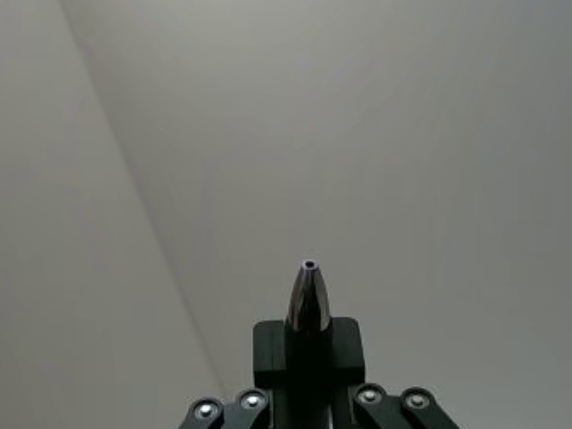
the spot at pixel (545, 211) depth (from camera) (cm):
55.1
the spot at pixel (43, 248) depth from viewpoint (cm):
84.4
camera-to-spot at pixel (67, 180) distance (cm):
86.9
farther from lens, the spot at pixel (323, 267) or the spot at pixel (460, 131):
spot at pixel (323, 267)
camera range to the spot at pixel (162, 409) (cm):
95.4
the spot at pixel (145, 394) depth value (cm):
93.6
